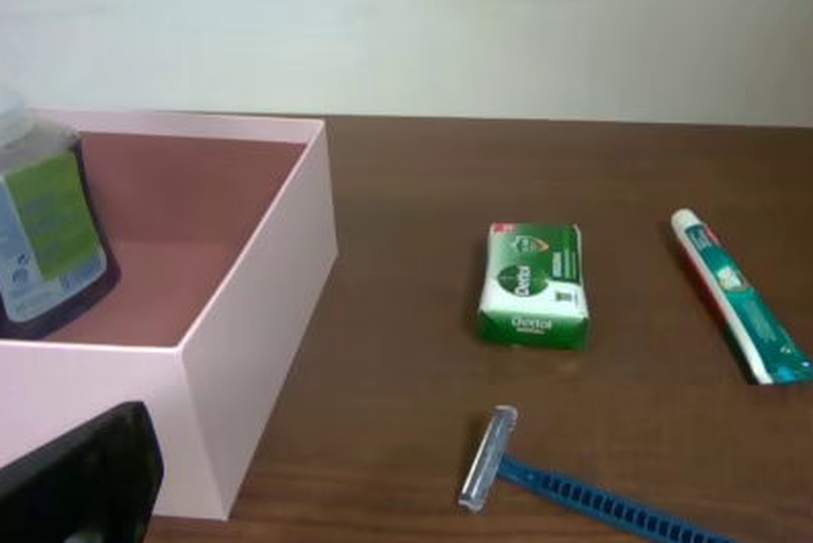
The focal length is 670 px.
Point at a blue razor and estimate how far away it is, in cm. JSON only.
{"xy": [594, 503], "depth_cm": 27.2}
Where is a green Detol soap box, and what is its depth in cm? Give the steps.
Position in the image: (531, 302)
Edges: (484, 285), (582, 285)
Apparent size = 582 - 484 = 98 px
Real size ≈ 5.3 cm
Depth = focal length × real size / apparent size = 670 × 5.3 / 98 = 36.2 cm
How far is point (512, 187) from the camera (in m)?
0.511
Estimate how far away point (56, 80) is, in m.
0.620
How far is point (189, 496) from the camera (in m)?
0.255
